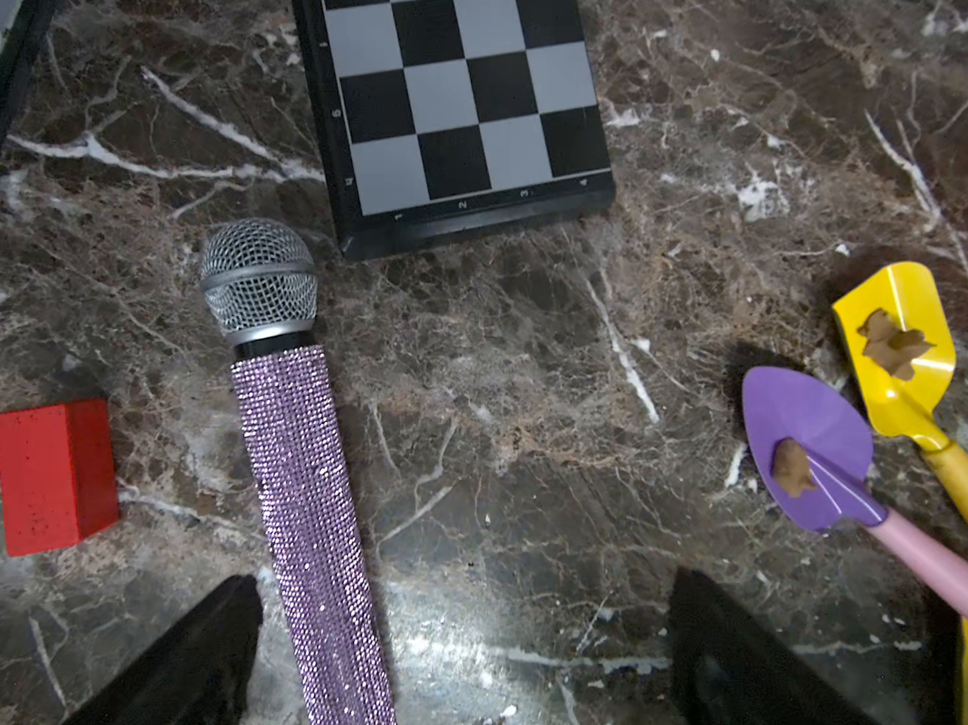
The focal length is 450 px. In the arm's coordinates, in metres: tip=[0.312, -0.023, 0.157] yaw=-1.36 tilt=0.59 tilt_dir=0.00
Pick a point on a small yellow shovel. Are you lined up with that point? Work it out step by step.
Small yellow shovel: at (881, 337)
Where the gripper would land: (422, 471)
Offset right in the picture ≈ 0.263 m
Offset up in the picture ≈ 0.068 m
Picture right, in the arm's axes = (cos(yaw), sin(yaw)) = (cos(-1.36), sin(-1.36)) = (0.209, -0.978)
Picture up, in the arm's axes = (-sin(yaw), cos(yaw)) = (0.978, 0.209)
Move = offset right × picture right + offset up × picture up = 0.263 × (0.209, -0.978) + 0.068 × (0.978, 0.209) = (0.121, -0.243) m
New position = tip + move = (0.312, -0.023) + (0.121, -0.243) = (0.433, -0.266) m
Length of the move = √(0.121² + (-0.243)²) = 0.271 m
Lined up (within 0.02 m)? 0.271 ≥ 0.02, so no
